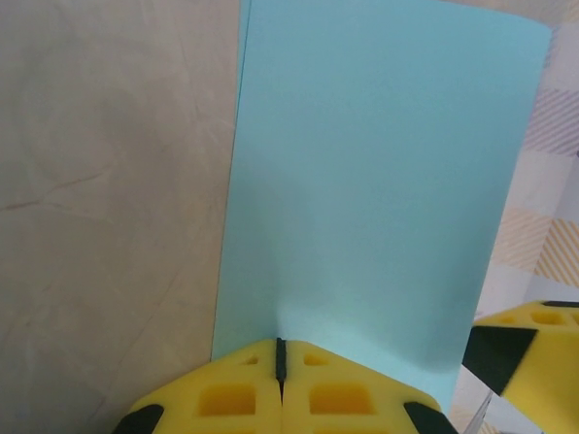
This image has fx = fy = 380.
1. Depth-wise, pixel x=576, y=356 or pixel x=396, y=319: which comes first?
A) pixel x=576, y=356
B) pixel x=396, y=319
B
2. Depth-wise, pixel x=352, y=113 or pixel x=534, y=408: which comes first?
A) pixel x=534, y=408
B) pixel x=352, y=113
B
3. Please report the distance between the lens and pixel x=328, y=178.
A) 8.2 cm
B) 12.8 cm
A
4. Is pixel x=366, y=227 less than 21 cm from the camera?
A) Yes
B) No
A
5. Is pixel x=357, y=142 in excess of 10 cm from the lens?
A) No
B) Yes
A
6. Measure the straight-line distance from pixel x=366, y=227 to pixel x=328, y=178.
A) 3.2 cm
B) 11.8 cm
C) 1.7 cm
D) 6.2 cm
C
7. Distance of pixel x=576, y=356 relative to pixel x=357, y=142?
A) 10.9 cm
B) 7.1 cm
A
